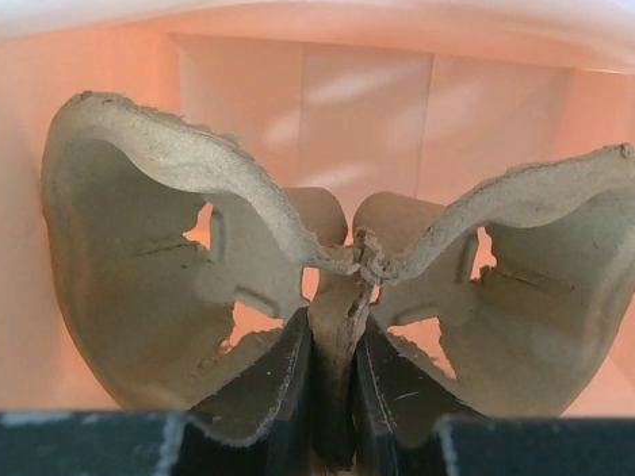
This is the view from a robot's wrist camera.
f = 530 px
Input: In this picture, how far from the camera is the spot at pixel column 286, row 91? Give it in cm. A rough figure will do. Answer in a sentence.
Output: The spot at pixel column 286, row 91 sits 27 centimeters from the camera.
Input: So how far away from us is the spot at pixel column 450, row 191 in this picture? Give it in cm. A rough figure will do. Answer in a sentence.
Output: The spot at pixel column 450, row 191 has a depth from the camera of 29 centimeters.
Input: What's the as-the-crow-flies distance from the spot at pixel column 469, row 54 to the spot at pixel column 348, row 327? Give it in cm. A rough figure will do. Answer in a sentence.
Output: distance from the spot at pixel column 469, row 54 to the spot at pixel column 348, row 327 is roughly 19 centimeters
